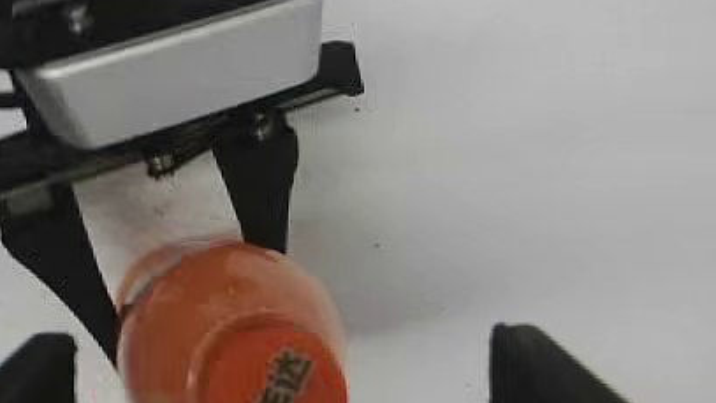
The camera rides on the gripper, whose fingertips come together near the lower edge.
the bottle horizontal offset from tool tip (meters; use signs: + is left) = 0.011
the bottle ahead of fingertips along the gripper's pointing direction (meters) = 0.052
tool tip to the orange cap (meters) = 0.049
